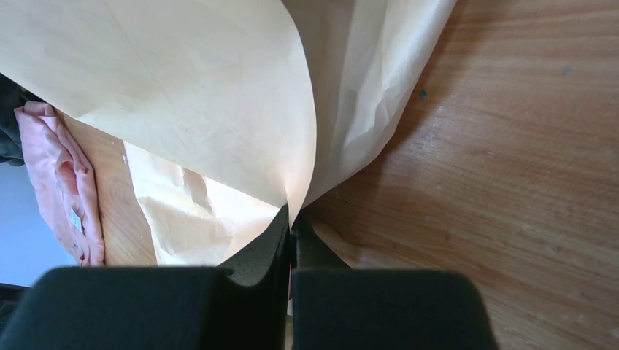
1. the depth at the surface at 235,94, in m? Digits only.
0.129
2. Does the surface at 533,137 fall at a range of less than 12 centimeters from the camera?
yes
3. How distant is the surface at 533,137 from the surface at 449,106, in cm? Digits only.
2.4
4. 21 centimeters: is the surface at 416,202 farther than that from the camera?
no
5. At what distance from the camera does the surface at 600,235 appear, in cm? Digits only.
7.9
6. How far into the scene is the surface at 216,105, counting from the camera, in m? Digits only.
0.134
